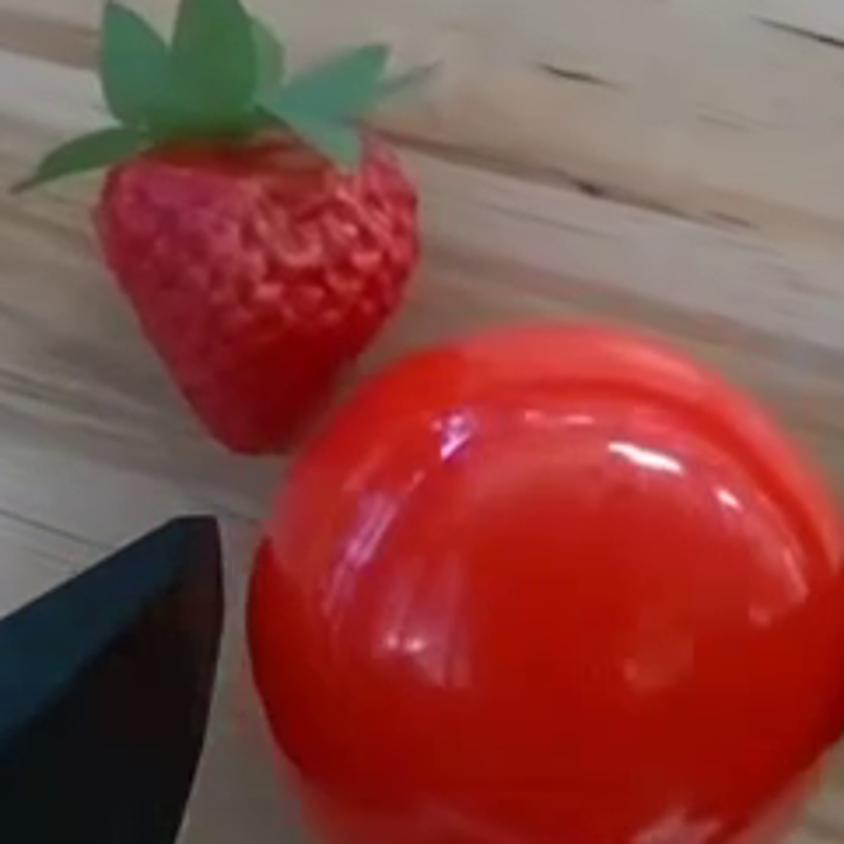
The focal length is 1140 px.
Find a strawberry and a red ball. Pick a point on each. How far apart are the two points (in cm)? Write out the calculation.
Strawberry: pixel (250, 243), depth ≈ 10.1 cm
Red ball: pixel (551, 625), depth ≈ 8.2 cm
Gap in the image plane ≈ 3.9 cm
Depth gap = 10.1 - 8.2 = 1.9 cm
Total distance = sqrt(gap in the image plane^2 + depth gap^2) = sqrt(3.9^2 + 1.9^2) = 4.3 cm
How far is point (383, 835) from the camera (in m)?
0.086
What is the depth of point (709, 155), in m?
0.134
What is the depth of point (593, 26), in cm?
13.5
